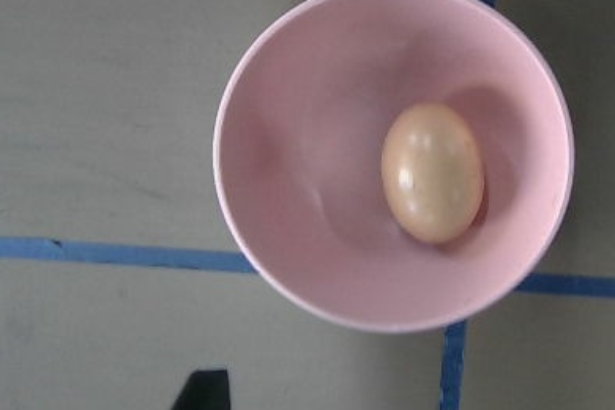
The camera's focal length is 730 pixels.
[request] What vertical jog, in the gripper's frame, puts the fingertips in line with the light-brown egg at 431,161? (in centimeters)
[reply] 2.8 cm up.
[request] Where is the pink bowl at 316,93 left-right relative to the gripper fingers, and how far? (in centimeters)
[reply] 4.5 cm to the left.
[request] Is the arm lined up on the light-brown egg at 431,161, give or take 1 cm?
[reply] Nope.
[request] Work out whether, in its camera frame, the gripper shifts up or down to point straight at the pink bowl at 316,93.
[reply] Up.
